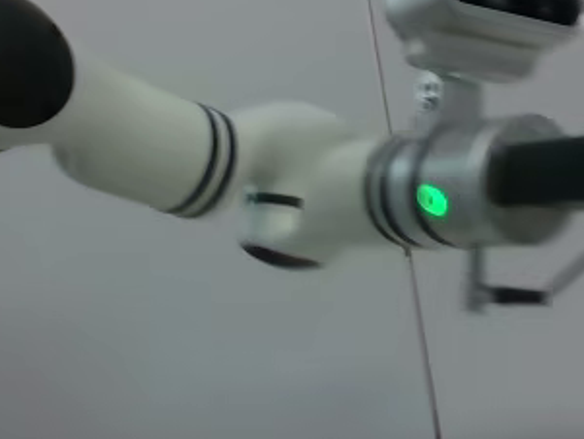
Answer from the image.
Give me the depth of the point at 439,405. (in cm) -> 87.6
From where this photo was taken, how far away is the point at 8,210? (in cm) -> 85.8
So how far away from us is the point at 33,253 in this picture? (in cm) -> 86.0
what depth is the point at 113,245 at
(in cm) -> 86.0
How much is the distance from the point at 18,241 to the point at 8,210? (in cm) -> 2.4
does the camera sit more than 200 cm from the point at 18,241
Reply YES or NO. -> NO.
